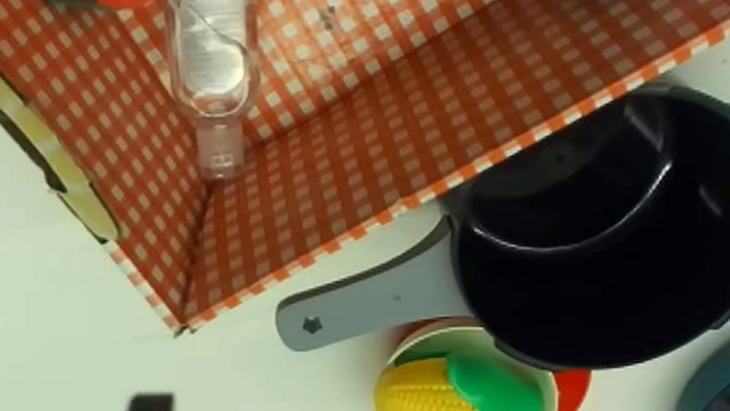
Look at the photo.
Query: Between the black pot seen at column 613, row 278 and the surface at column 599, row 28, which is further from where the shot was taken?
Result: The black pot seen at column 613, row 278
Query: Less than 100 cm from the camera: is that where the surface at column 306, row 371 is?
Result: Yep
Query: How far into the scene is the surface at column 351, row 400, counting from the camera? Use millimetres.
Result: 497 mm
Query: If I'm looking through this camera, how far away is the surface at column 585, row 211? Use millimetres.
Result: 453 mm
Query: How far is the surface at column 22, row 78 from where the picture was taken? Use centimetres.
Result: 34 cm
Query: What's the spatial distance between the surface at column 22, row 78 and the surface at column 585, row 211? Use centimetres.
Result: 25 cm
